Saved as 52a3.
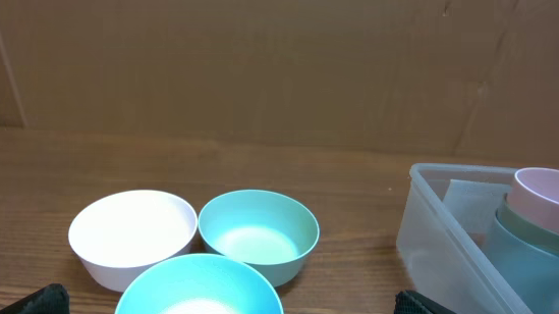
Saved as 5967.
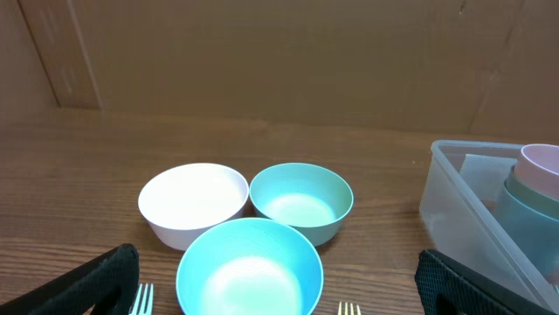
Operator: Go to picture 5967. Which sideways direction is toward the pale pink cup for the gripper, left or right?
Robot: right
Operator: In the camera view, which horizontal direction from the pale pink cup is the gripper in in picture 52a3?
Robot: left
